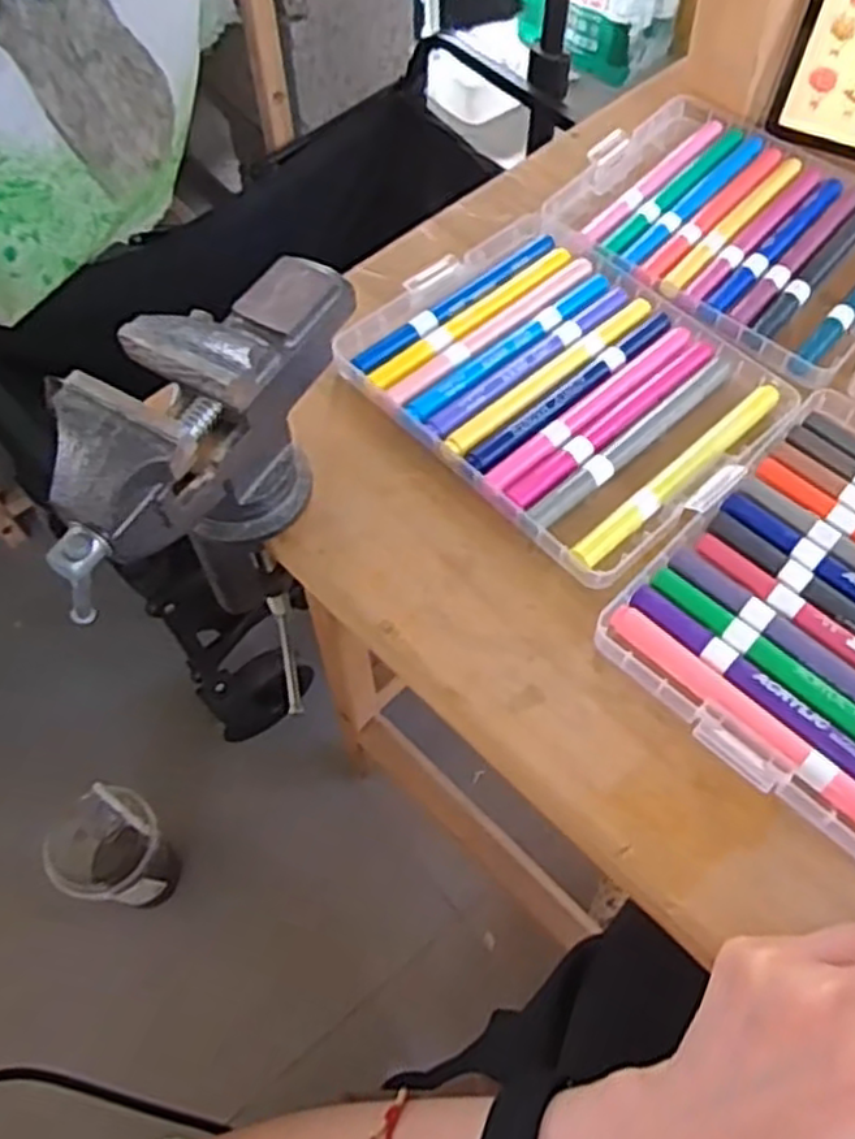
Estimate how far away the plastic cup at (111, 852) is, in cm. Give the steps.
Opposite edges: (41, 856), (178, 856)
Actual span ≈ 12.4 cm
Span in the image = 178 - 41 = 137 px
Focal length ≈ 890 px
Distance from the camera = focal length * actual span / span in the image = 890 * 12.4 / 137 = 80.6 cm
